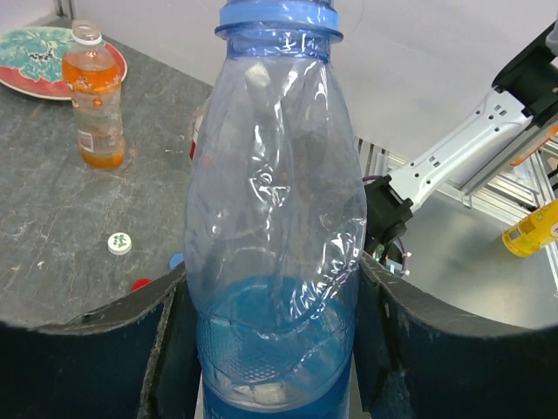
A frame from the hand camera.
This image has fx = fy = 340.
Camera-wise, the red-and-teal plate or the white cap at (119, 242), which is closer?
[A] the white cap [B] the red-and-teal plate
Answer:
[A]
